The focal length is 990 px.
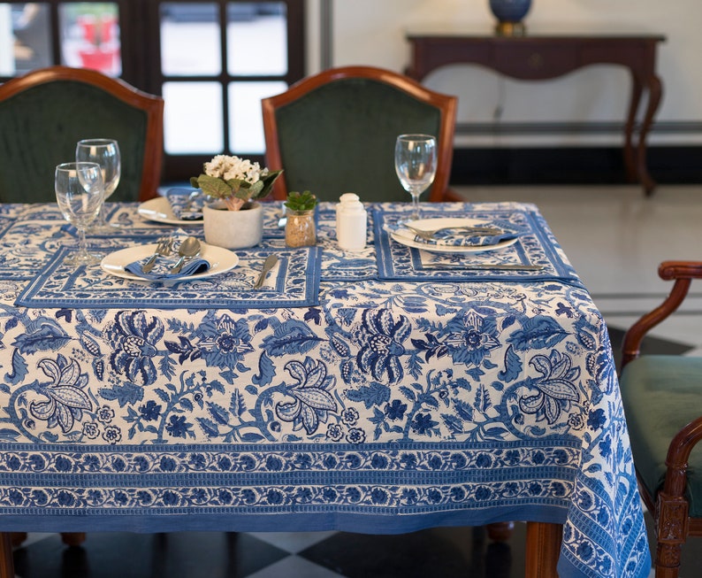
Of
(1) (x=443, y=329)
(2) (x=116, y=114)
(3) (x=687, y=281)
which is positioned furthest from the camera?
(2) (x=116, y=114)

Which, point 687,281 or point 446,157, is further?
point 446,157

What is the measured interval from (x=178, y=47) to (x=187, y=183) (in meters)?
0.69

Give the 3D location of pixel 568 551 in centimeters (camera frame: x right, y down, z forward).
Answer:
(30, 36, 138)

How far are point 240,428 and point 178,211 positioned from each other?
23.5 inches

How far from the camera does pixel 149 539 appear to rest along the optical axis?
201 centimetres

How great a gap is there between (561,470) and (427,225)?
558mm

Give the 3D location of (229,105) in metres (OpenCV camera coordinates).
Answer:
(-0.62, -0.93, 5.05)

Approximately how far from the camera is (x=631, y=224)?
4.43 meters

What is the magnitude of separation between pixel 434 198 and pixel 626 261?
1.71 meters

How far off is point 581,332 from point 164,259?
0.65m

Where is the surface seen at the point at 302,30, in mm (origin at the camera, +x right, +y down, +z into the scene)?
(-243, -1303, 5020)

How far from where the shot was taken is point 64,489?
1443 millimetres

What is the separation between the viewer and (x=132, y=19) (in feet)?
16.2

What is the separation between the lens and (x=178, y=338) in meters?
1.39

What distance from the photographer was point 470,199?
488 centimetres

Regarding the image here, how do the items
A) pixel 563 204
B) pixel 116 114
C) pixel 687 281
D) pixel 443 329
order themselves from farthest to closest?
1. pixel 563 204
2. pixel 116 114
3. pixel 687 281
4. pixel 443 329

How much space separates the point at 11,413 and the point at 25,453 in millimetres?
67

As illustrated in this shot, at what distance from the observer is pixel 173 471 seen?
1.44 meters

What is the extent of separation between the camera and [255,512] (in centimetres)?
146

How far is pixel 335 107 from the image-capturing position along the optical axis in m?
2.46

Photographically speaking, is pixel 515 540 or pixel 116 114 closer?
pixel 515 540
